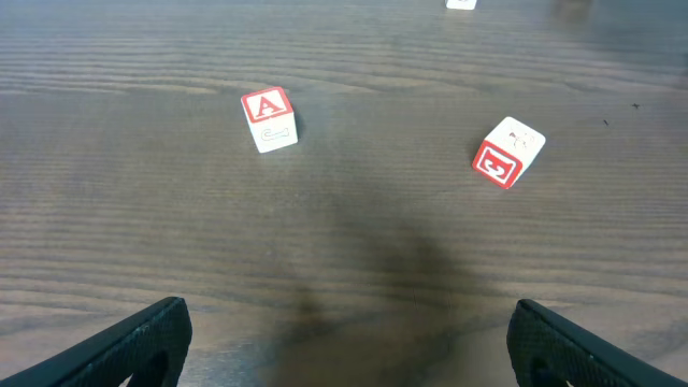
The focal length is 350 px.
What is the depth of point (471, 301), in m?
0.20
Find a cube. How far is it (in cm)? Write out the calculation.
Location: (512, 145)
Endpoints: (489, 178), (525, 125)
Size in the image = √((525 - 489)² + (178 - 125)²) = 64 px
Physical size ≈ 4.1 cm
Depth = focal length · physical size / size in the image = 350 · 4.1 / 64 = 22.4 cm
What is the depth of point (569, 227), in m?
0.22
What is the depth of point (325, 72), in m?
0.31
